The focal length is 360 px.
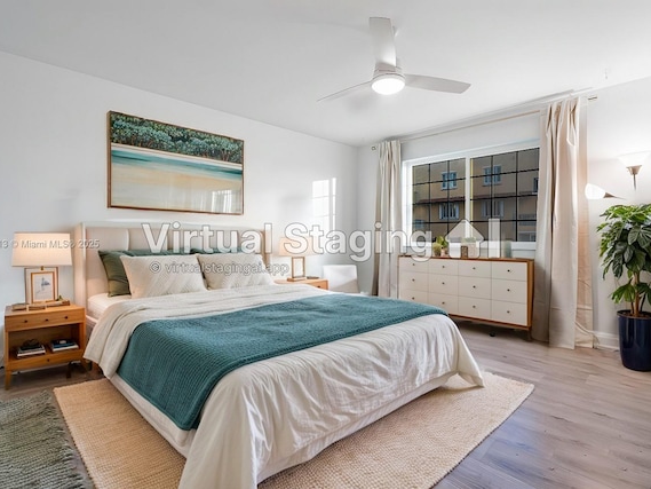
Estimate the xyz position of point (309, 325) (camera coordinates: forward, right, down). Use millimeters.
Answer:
(2148, -96, 489)

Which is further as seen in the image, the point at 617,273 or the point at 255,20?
the point at 617,273

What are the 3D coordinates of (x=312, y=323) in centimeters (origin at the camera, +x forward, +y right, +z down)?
(221, -8, 49)

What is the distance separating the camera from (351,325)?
2171 millimetres

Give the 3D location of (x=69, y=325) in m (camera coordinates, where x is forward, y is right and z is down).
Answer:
(3.04, -2.19, 0.69)

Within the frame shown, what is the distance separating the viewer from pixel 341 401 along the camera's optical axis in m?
1.79

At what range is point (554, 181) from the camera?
381 centimetres

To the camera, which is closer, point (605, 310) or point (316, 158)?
point (605, 310)

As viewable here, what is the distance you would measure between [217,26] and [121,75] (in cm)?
133

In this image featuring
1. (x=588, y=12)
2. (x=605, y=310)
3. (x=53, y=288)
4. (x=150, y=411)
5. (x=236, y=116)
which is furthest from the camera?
(x=236, y=116)

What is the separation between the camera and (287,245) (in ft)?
14.9

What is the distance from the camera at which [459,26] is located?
8.24 feet

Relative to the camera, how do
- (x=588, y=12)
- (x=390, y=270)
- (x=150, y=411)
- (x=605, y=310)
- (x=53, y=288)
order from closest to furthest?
1. (x=150, y=411)
2. (x=588, y=12)
3. (x=53, y=288)
4. (x=605, y=310)
5. (x=390, y=270)

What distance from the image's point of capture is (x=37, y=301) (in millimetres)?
2895

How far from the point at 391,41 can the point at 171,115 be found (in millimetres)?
2560

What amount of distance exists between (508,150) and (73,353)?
496 cm

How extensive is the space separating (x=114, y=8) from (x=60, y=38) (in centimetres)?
71

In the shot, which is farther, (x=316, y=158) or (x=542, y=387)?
(x=316, y=158)

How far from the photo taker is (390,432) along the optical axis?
2.04m

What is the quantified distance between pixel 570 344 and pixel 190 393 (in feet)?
12.1

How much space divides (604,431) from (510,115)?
3.40 m

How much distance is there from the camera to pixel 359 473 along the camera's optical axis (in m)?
1.68

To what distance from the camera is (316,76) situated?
3.26 meters
